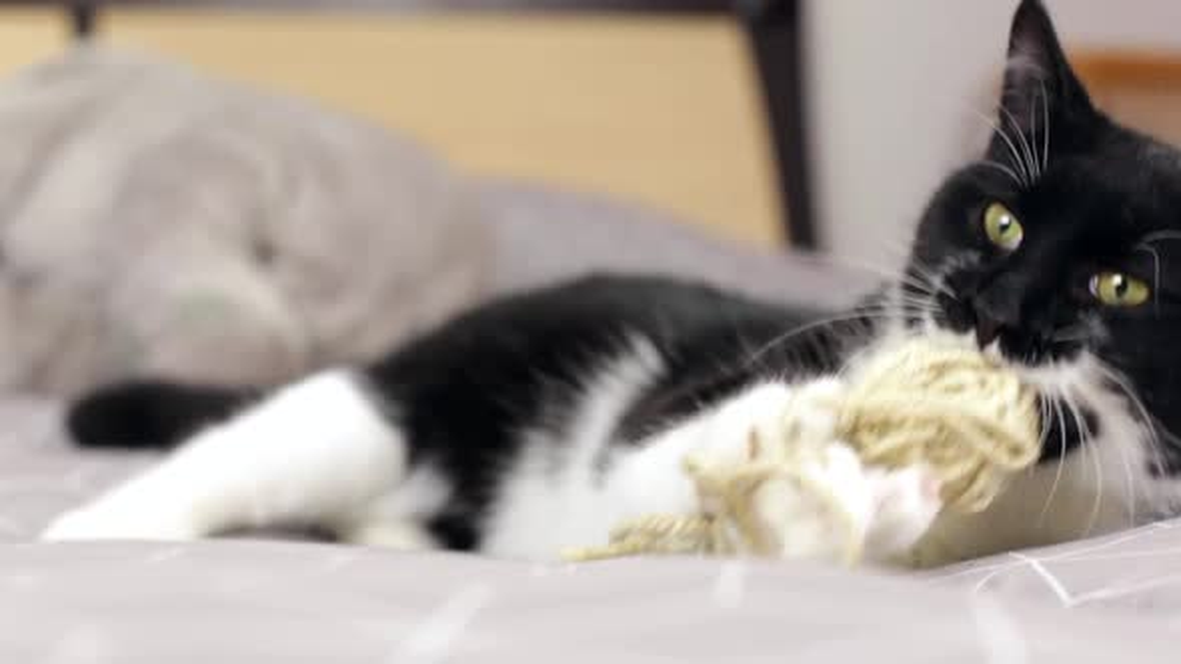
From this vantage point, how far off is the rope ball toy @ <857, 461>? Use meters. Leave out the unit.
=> 0.641
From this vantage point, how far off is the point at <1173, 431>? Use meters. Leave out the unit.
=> 0.701
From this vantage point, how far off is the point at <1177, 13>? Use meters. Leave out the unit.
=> 0.728
